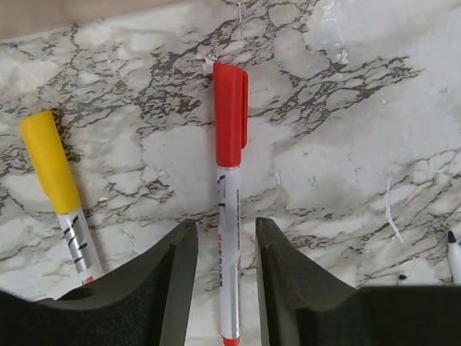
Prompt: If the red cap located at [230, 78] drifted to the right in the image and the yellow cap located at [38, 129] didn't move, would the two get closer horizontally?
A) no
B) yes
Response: A

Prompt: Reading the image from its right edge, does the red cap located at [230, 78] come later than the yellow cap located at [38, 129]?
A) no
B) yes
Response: A

